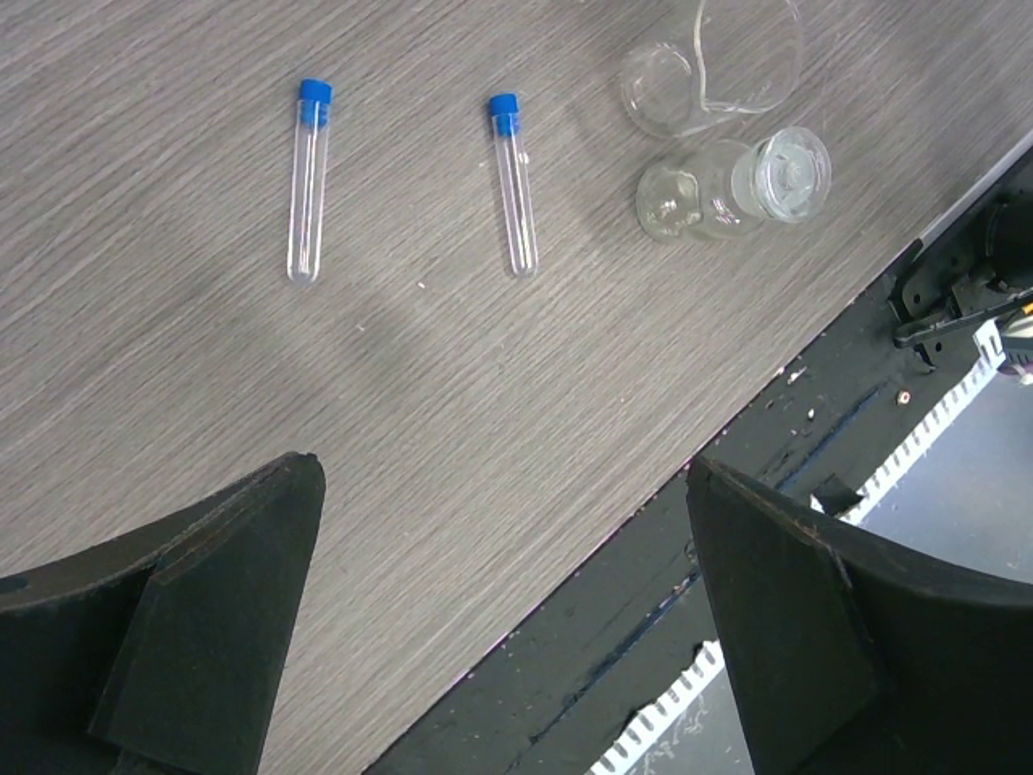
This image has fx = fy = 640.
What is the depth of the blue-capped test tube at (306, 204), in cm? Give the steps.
Real size ≈ 8.4 cm
Edge pixels: (300, 283), (316, 80)
Apparent size = √((316 - 300)² + (283 - 80)²) = 204 px
Depth = focal length · real size / apparent size = 640 · 8.4 / 204 = 26.4 cm
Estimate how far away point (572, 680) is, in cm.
35.8
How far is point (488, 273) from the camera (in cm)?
30.9
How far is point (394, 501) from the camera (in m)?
0.31
